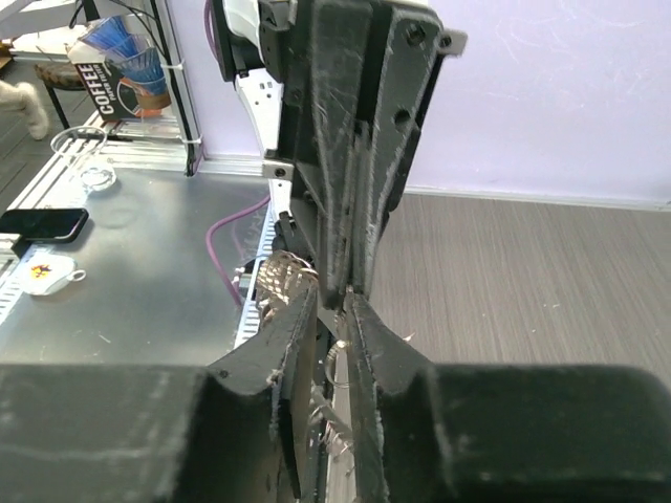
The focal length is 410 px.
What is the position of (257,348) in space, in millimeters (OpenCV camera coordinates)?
(-17, 21, 90)

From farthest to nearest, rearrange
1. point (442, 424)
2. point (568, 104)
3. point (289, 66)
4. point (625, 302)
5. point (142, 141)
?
point (142, 141) → point (568, 104) → point (625, 302) → point (289, 66) → point (442, 424)

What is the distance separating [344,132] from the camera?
0.548 feet

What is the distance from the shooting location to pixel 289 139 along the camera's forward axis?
0.218 metres

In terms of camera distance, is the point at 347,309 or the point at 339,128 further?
the point at 339,128

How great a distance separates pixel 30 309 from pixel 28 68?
9.835 feet

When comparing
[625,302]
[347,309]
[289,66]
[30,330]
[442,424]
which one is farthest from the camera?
[625,302]

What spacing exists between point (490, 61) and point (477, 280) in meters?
0.363

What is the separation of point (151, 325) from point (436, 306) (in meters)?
0.415

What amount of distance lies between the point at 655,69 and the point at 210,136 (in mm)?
788

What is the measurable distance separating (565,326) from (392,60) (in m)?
0.570

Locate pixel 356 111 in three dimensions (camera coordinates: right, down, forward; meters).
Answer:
(0.008, -0.059, 0.174)

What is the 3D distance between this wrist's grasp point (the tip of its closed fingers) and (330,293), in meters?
0.012

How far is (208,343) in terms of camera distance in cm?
56.5

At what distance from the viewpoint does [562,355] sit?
1.869 feet

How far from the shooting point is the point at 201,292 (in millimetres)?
619

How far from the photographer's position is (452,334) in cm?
58.8

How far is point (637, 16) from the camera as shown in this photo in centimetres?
61.1

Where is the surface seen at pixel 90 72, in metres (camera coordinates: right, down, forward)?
(-0.511, -0.370, 0.841)

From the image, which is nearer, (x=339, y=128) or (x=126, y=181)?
(x=339, y=128)

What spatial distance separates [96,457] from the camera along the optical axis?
1.19 inches

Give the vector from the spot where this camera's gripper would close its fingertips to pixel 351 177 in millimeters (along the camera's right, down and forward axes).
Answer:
(9, -48, 17)

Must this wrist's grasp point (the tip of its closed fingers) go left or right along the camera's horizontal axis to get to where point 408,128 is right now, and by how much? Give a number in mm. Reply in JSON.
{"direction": "right", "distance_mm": 33}

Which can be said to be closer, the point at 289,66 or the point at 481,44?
the point at 289,66

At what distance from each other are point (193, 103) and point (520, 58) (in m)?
0.574

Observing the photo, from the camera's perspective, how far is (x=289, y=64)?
0.184 m

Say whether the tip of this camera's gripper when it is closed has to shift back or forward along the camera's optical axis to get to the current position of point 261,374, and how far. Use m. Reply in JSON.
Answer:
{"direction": "back", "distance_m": 0.075}
